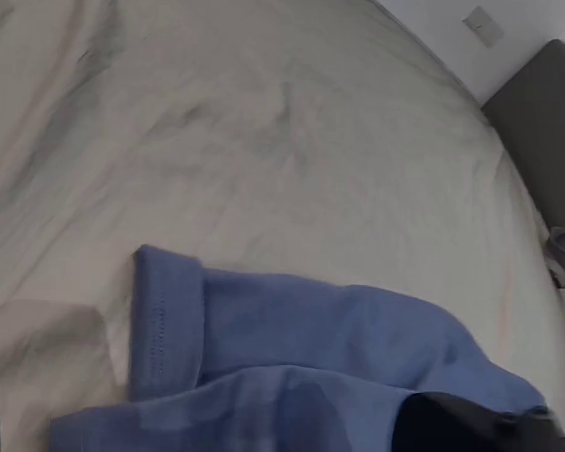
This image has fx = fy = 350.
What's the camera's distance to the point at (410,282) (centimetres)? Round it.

27

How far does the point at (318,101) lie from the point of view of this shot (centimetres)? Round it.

33

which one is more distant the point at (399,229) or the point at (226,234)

point at (399,229)

